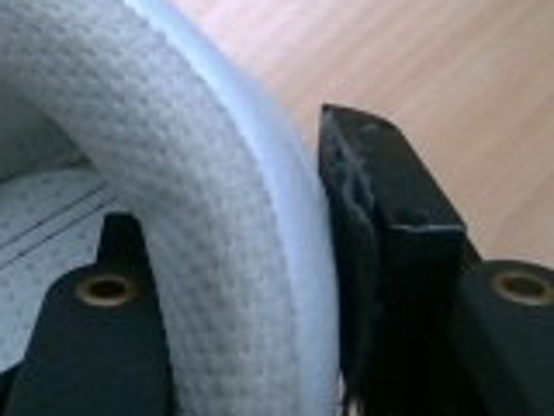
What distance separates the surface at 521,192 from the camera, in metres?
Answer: 0.225 metres.
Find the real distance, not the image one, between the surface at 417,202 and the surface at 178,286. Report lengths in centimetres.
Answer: 2.8 centimetres.
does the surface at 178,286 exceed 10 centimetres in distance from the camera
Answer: No.
